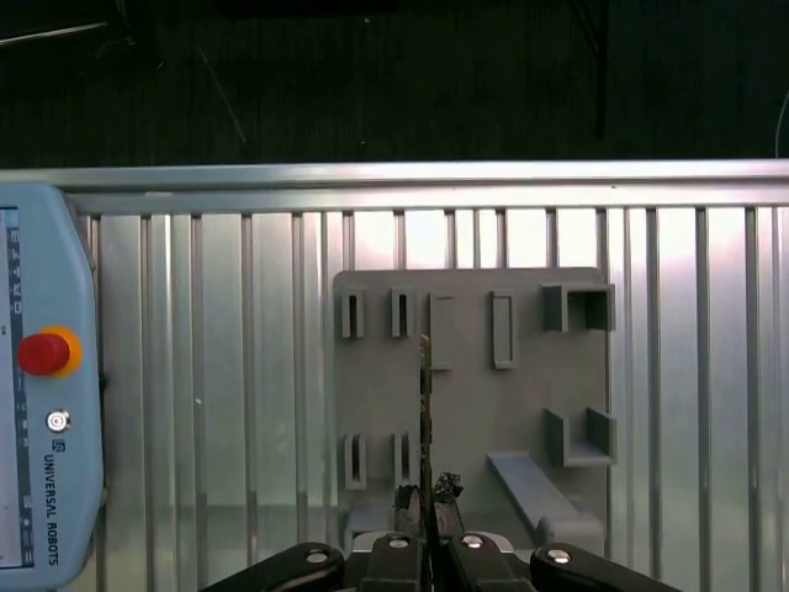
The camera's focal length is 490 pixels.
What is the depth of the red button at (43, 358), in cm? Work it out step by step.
Real size ≈ 2.9 cm
Endpoints: (43, 333), (43, 375)
Size in pixels = 375 − 333 = 42 px
Distance from the camera = focal length × real size / size in pixels = 490 × 2.9 / 42 = 33.8 cm
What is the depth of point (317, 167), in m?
0.379
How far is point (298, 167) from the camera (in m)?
0.379
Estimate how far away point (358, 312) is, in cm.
35.2
